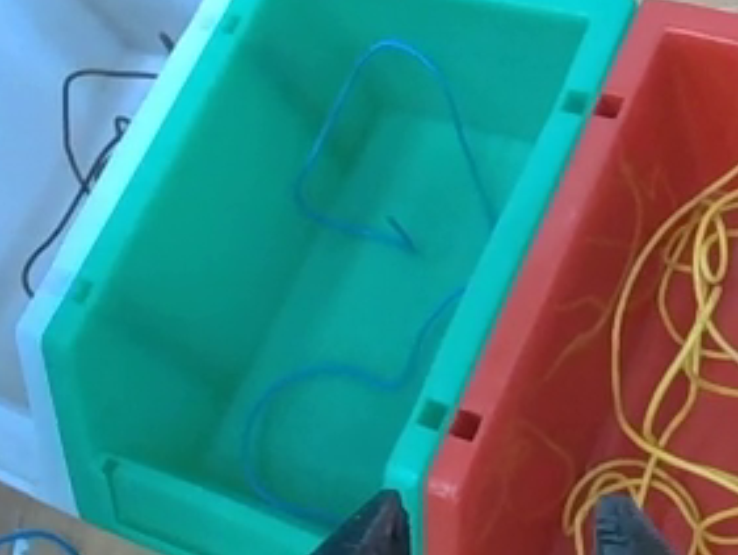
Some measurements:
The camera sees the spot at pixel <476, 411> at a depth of 26.1 centimeters.
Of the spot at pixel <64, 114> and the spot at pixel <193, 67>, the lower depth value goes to the spot at pixel <193, 67>.
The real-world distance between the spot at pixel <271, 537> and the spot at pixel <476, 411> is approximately 7.9 centimeters.
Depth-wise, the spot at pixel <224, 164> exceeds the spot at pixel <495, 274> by 7.3 centimeters.
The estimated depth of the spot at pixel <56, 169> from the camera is 45.4 centimeters.
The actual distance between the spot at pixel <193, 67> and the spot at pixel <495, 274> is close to 12.1 centimeters.
